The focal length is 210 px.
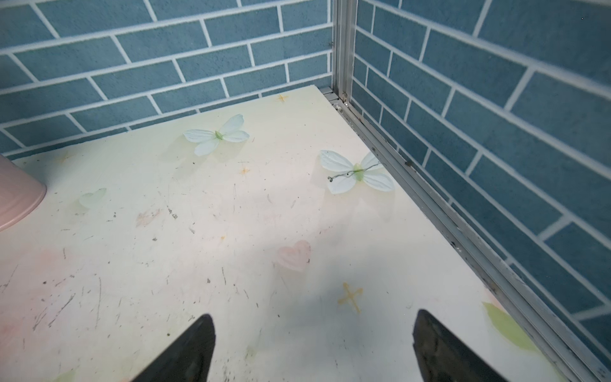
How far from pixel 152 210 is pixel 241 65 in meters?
0.29

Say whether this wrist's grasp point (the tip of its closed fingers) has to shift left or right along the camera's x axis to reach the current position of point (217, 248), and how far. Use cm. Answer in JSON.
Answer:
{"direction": "left", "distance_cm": 10.3}

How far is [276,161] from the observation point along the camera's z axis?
32.3 cm

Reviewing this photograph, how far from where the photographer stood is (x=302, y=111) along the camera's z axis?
40.4 centimetres

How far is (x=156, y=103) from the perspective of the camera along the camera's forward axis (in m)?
0.39

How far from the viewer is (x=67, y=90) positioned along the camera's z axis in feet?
1.11

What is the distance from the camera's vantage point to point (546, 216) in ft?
0.67

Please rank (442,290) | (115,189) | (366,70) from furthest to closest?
(366,70), (115,189), (442,290)

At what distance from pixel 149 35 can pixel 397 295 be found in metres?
0.48

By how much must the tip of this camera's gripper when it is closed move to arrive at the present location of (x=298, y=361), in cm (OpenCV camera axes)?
(-0.9, 7.1, 7.9)

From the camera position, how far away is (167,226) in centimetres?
26.2

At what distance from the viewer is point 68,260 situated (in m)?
0.24

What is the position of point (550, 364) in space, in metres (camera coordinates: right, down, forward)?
(0.182, 0.117, 0.163)

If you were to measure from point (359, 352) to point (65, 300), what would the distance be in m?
0.29

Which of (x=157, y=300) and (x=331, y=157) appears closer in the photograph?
(x=157, y=300)

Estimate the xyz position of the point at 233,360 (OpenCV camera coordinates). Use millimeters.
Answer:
(-63, 123, 176)

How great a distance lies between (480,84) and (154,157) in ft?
1.47

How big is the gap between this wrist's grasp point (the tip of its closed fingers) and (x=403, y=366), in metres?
0.13

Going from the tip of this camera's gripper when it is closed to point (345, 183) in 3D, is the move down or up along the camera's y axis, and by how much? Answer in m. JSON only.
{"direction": "up", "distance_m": 0.070}

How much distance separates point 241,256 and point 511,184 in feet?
0.96

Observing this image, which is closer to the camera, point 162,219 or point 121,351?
point 121,351

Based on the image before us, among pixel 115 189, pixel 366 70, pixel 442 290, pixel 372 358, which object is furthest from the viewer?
pixel 366 70

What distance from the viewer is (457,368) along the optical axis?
0.07m

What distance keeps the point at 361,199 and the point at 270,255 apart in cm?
12.7

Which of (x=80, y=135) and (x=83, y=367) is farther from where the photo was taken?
(x=80, y=135)

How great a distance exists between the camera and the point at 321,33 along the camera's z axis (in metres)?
0.42

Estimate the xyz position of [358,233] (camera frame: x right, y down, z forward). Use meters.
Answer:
(0.053, 0.036, 0.241)
